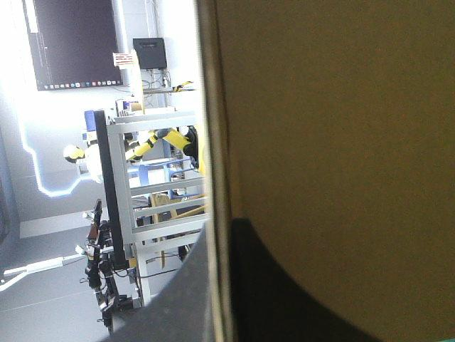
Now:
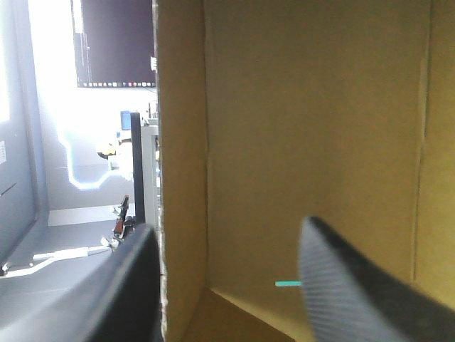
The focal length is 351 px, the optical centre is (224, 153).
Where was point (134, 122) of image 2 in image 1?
[98, 121]
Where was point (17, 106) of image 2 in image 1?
out of view
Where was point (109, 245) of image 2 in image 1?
[84, 252]
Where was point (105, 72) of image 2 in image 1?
[66, 72]
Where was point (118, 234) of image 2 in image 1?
[93, 240]
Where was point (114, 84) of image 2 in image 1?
[77, 85]
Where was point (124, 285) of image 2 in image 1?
on the gripper
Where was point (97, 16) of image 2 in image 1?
[52, 15]
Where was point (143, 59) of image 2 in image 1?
[106, 56]
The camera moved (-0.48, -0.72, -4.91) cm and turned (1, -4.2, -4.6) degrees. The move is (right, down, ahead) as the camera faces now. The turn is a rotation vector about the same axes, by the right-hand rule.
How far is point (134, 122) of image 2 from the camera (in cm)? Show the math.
Match in image 1: (98, 121)
Lens distortion: small
With the camera's turn undone = (98, 121) rotated by (-1, 4.2, 4.6) degrees = (129, 119)
Disparity in x = 129 - 134 = -5 px, too small to triangulate
Depth ~ 166.4 cm
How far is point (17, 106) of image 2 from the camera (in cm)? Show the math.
Match in image 1: out of view, so can't triangulate
Depth ~ 422.3 cm
